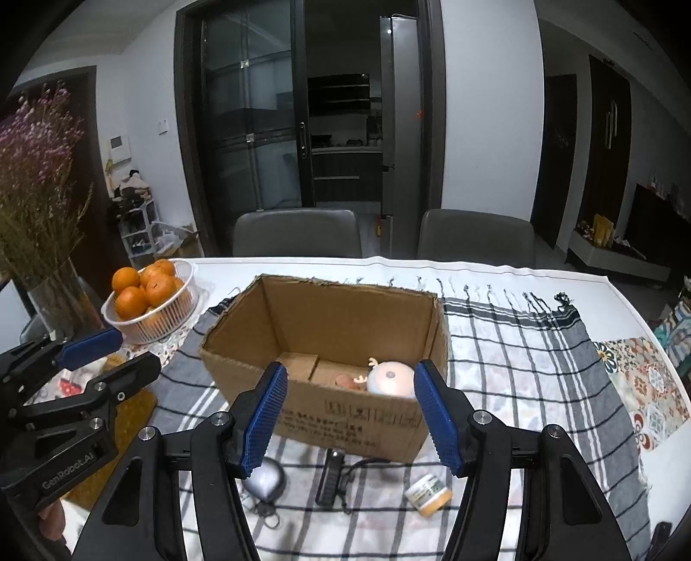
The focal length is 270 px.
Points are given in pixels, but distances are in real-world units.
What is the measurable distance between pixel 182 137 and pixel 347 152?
84.23 inches

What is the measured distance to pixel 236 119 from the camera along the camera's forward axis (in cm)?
122.6

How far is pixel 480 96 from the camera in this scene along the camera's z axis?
3.073 feet

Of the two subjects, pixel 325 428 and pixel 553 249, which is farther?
pixel 553 249

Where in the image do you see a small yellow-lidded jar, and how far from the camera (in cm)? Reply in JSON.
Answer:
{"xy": [429, 494], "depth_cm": 20.5}

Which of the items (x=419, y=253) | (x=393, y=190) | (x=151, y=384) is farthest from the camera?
(x=393, y=190)

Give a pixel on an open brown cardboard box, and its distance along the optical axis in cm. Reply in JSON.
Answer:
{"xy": [346, 427], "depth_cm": 22.9}

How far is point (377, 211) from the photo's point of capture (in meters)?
3.01

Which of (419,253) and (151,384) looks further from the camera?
(419,253)

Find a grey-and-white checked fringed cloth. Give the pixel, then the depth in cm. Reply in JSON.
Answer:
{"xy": [518, 345], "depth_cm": 40.5}

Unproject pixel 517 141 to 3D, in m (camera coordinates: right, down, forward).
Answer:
(0.903, -0.837, 1.033)

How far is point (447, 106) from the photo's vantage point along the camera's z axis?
100.7 cm

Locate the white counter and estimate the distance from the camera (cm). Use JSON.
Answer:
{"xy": [497, 270], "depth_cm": 60.8}

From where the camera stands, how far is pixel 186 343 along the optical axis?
43.1 centimetres

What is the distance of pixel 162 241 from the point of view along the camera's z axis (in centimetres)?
143.2

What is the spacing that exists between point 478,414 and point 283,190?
1646mm

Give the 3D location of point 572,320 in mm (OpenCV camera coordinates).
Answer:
(485, 51, 425)

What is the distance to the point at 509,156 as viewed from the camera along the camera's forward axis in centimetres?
109.7

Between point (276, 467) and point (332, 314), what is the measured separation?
0.668 ft

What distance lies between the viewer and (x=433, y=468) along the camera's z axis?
0.847 feet

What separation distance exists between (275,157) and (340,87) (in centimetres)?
213.9
